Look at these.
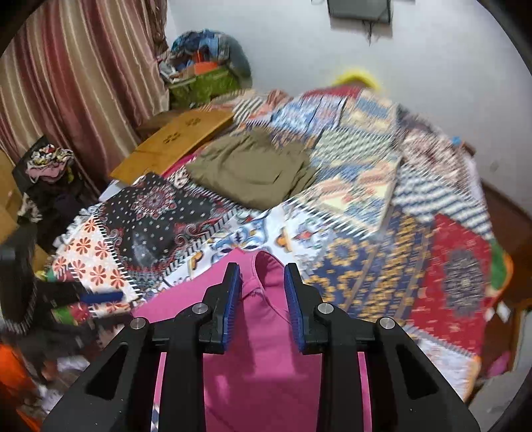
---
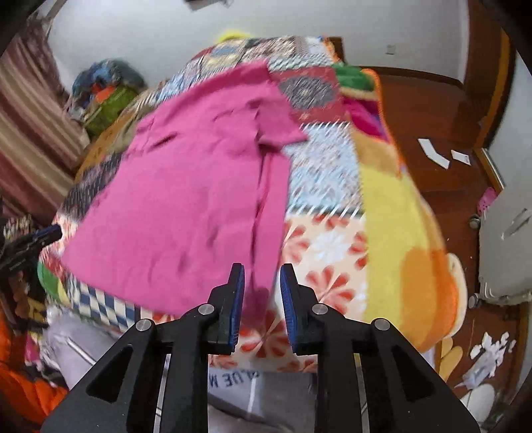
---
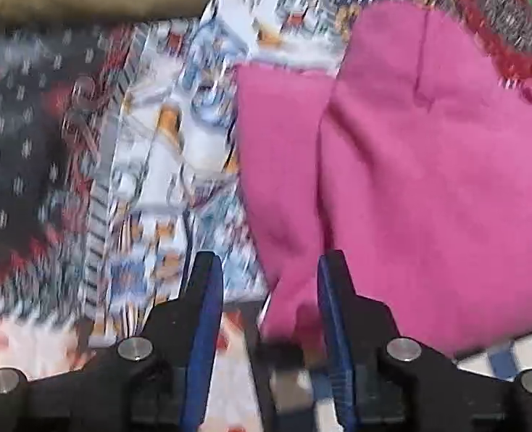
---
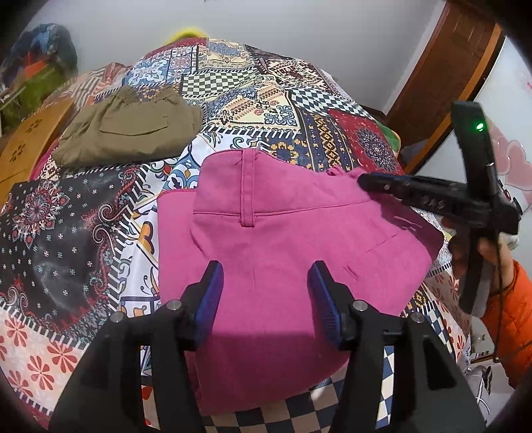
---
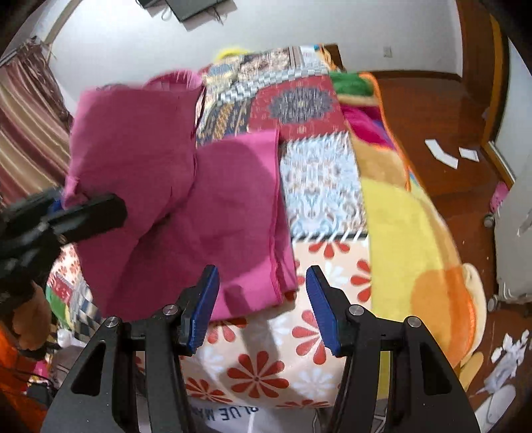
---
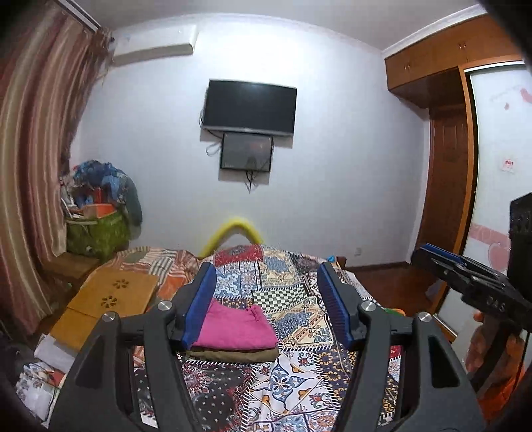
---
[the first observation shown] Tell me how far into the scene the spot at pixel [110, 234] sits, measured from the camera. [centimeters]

Approximately 32 cm.

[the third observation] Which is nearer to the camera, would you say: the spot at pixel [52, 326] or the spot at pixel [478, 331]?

The spot at pixel [478, 331].

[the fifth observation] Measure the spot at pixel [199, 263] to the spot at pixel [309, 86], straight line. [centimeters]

Approximately 37 cm.

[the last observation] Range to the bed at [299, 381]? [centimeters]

Approximately 34 cm.

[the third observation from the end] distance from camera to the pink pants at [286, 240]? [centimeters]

Approximately 13 cm.

